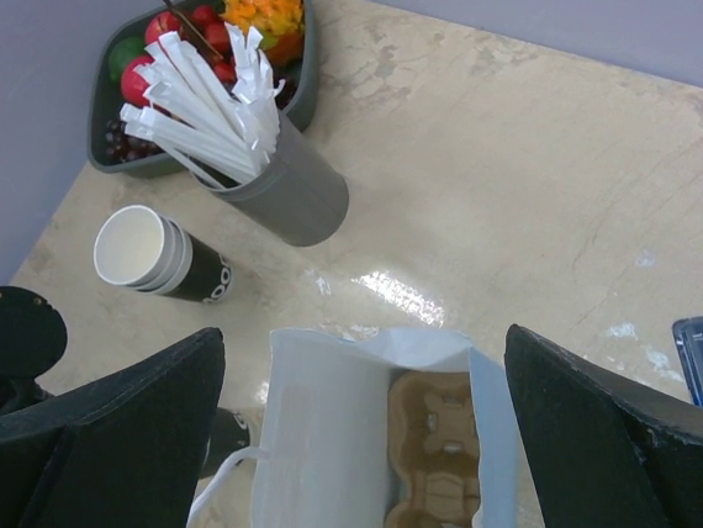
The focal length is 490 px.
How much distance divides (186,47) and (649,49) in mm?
435

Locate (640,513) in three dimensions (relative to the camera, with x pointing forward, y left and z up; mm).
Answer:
(73, -46, -39)

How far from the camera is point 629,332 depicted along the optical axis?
0.425 meters

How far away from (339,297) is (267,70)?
0.252m

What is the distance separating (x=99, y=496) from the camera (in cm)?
8.1

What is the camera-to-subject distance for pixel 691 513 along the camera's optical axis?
2.43 inches

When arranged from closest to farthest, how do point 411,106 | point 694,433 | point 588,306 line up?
point 694,433 < point 588,306 < point 411,106

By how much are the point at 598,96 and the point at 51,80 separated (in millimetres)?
737

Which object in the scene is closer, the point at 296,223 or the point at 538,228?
the point at 538,228

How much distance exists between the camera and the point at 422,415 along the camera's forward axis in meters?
0.456

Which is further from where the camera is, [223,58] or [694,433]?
[223,58]

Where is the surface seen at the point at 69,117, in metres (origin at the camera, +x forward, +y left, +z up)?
(0.762, 0.434, 0.225)

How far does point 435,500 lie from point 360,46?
543mm

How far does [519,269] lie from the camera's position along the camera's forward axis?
479mm

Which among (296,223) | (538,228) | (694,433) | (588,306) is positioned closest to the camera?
(694,433)

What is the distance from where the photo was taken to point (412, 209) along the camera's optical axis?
54.4 cm

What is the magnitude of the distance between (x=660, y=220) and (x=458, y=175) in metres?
0.202

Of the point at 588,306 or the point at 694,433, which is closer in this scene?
the point at 694,433

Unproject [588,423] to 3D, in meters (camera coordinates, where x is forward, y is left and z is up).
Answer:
(0.091, -0.046, -0.031)

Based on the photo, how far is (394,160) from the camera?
1.872 ft

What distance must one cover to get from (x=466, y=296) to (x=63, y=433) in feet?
1.475

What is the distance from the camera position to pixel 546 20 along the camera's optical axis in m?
0.506

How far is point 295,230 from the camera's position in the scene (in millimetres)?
539
